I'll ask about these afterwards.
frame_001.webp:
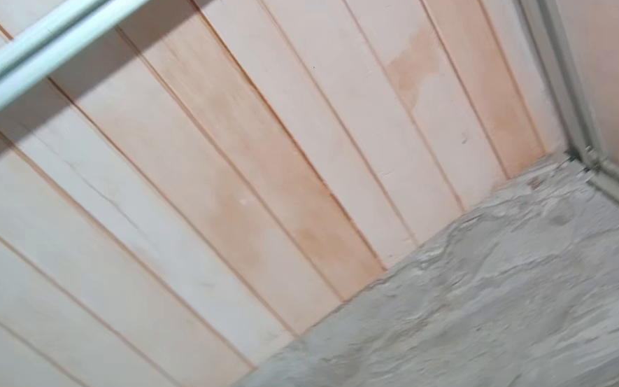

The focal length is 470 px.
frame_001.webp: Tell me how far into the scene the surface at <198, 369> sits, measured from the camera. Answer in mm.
608 mm
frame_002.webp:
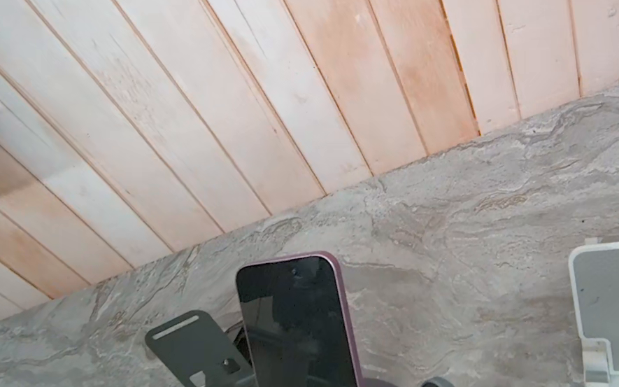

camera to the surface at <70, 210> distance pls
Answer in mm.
641 mm
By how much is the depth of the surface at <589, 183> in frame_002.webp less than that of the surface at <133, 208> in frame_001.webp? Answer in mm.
135 mm
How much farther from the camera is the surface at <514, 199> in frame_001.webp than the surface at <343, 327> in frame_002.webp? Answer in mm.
218 mm
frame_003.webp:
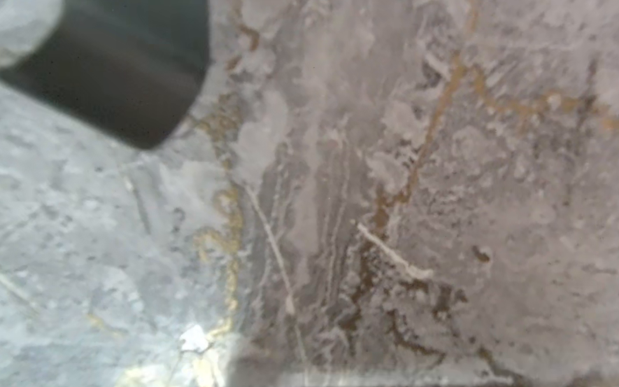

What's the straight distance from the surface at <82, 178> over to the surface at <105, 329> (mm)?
30 mm
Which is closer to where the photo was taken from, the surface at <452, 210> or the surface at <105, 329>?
the surface at <452, 210>
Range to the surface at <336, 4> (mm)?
81 mm
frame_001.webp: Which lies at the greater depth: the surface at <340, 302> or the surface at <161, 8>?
the surface at <340, 302>
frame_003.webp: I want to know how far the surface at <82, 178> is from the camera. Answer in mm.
99 mm
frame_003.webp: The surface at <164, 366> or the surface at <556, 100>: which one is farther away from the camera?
the surface at <164, 366>
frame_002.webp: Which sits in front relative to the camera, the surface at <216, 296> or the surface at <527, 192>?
the surface at <527, 192>
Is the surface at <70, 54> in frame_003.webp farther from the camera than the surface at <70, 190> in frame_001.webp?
no
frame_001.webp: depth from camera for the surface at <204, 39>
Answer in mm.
469 mm
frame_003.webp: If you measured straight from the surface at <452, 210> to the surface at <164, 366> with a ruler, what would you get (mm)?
68 mm
